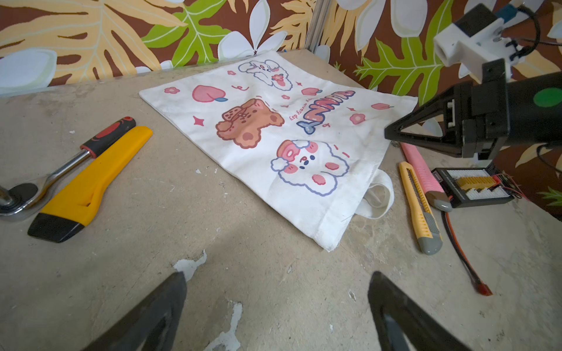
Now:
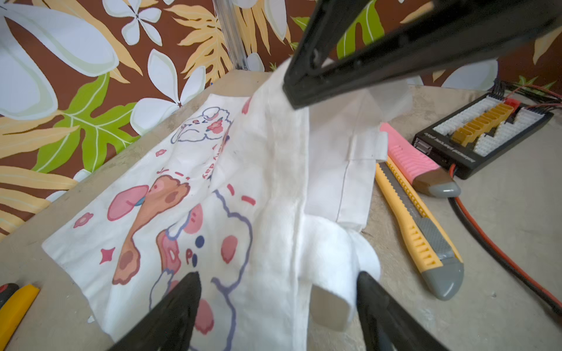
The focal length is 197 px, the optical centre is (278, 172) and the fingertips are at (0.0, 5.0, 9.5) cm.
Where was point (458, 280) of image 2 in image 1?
[437, 248]
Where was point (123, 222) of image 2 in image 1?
[207, 106]
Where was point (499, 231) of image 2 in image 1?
[462, 240]
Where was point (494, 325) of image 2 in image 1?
[445, 277]
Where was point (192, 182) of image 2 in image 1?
[282, 116]
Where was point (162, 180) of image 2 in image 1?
[260, 102]
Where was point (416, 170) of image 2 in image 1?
[430, 187]
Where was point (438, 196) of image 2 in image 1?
[437, 207]
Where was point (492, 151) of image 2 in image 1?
[475, 199]
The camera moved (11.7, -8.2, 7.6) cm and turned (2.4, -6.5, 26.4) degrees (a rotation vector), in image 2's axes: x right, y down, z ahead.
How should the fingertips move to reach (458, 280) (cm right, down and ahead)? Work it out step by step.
Same point in image 1: (437, 248)
Lens distortion: small
With the camera's turn undone = (437, 248) rotated by (-2.4, 6.5, -26.4) degrees = (502, 172)
Parallax in y = 172 − 280 = -108 px
Pixels from centre = 172 − 172 = 0 px
Depth = (focal length × move down − pixels from centre × move ahead) ÷ parallax = (197 × (-8.2) − 0 × 7.6) ÷ (-108) = (-1615.4 − 0) ÷ (-108) = -1615.4 ÷ (-108) = 15.0 cm
Right of the camera ≈ 13.7 cm
Down from the camera ≈ 7.7 cm
From the fingertips = (right, down, depth) − fingertips = (13.7, 7.7, 15.0) − (0.0, 5.0, 9.5) = (13.7, 2.7, 5.5) cm
Is that point where the fingertips would close? no
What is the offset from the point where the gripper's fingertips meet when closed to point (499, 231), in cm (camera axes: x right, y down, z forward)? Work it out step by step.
Same point in image 1: (462, 240)
Lens distortion: small
With the camera's turn undone = (462, 240) rotated by (-2.4, 6.5, -26.4) degrees = (526, 151)
Parallax in y = 151 − 231 = -80 px
Pixels from centre = 151 − 172 = -21 px
Depth = (focal length × move down − pixels from centre × move ahead) ÷ parallax = (197 × (-8.2) − (-21) × 7.6) ÷ (-80) = (-1615.4 − (-159.6)) ÷ (-80) = -1455.8 ÷ (-80) = 18.2 cm
Right of the camera ≈ 20.4 cm
Down from the camera ≈ 5.2 cm
From the fingertips = (right, down, depth) − fingertips = (20.4, 5.2, 18.2) − (0.0, 5.0, 9.5) = (20.4, 0.2, 8.7) cm
Is that point where the fingertips would close? no
